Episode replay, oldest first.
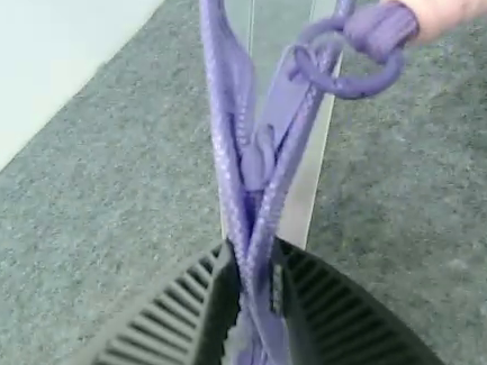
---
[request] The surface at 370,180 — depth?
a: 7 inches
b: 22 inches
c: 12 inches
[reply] c
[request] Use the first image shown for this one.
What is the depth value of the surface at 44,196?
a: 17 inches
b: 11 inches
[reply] a
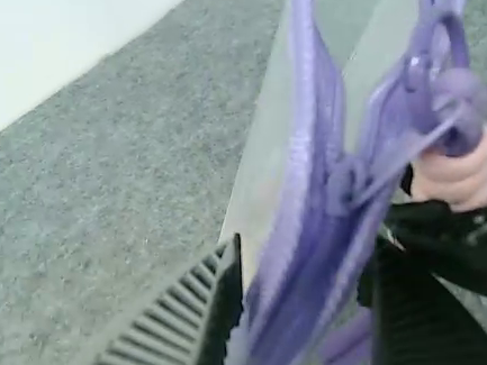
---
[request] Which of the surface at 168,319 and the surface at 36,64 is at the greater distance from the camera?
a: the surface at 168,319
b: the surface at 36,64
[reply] b
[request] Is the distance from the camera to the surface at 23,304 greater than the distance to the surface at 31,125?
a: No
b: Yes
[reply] a
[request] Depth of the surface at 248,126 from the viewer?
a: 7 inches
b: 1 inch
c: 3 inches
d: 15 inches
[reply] d
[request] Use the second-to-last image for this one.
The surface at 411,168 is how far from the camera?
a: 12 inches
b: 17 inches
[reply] a
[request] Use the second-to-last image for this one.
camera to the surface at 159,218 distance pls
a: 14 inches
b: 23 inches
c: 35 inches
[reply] a
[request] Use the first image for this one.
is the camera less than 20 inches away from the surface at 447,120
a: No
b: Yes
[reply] b
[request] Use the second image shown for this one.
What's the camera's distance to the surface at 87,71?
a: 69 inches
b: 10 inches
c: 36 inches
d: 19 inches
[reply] d
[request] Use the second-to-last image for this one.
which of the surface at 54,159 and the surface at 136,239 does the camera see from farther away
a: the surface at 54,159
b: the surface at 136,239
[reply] a
